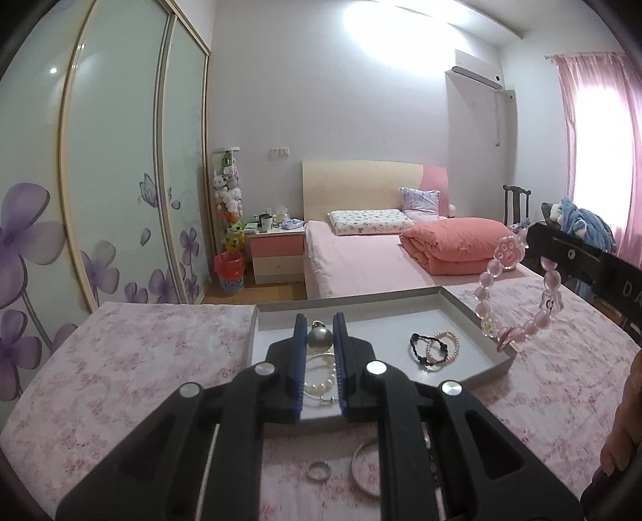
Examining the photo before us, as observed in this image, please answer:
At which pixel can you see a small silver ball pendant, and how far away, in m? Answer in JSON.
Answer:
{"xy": [319, 341], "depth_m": 0.118}

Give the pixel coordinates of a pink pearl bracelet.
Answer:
(457, 349)

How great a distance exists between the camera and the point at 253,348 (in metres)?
0.30

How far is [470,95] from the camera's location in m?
1.95

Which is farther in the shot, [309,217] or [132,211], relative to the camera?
[309,217]

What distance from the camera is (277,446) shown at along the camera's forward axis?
0.596ft

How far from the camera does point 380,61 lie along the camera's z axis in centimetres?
178.2

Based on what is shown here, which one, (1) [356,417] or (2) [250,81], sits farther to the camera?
(2) [250,81]

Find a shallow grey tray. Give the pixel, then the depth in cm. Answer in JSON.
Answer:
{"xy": [471, 318], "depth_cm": 32.6}

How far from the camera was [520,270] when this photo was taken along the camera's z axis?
119.6 cm

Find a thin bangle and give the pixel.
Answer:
(363,469)

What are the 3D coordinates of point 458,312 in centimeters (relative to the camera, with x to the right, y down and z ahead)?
(22.8, 8.5, 35.6)

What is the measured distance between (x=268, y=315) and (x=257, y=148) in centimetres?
202.5

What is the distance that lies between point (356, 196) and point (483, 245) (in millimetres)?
1288

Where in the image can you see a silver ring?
(319,470)

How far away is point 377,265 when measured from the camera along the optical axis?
135.9 cm

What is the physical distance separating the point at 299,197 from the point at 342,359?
2.22 meters

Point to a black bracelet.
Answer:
[419, 350]

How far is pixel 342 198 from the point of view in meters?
2.17

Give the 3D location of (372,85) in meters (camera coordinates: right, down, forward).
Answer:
(0.500, -1.682, 1.884)

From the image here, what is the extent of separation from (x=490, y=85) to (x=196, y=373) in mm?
3486

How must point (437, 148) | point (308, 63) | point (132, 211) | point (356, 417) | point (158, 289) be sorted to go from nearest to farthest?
point (356, 417) → point (132, 211) → point (158, 289) → point (308, 63) → point (437, 148)

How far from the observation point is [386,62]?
5.867ft
